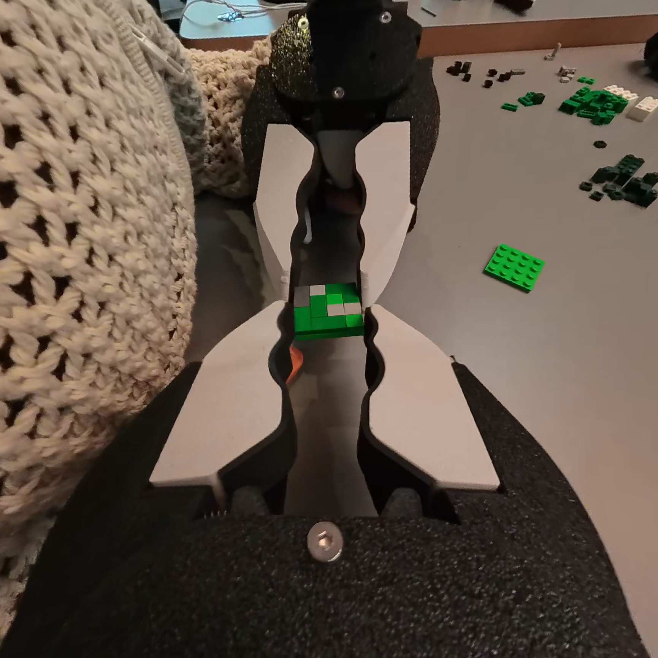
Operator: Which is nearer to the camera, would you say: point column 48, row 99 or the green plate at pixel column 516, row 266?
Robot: point column 48, row 99
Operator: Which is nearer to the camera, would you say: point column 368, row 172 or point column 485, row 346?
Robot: point column 368, row 172
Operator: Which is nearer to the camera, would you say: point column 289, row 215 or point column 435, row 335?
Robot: point column 289, row 215
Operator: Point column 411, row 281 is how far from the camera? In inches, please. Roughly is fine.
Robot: 8
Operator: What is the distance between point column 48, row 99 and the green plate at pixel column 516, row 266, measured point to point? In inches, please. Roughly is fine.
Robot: 10
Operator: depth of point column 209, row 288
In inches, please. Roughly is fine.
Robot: 8
